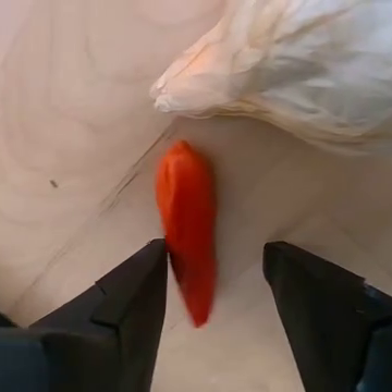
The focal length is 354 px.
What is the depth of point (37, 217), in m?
0.116
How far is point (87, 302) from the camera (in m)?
0.068
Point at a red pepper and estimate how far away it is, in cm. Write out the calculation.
Pixel: (190, 227)
Edge pixels: (164, 234), (214, 233)
Apparent size = sqrt((214 - 164)^2 + (234 - 233)^2) = 50 px
True size: about 1.5 cm
Depth = focal length * true size / apparent size = 354 * 1.5 / 50 = 10.6 cm
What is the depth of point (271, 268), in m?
0.104
